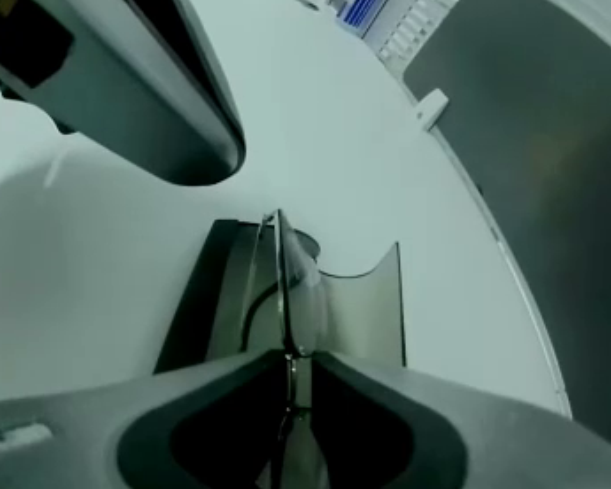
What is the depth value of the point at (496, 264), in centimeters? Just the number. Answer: 26.2
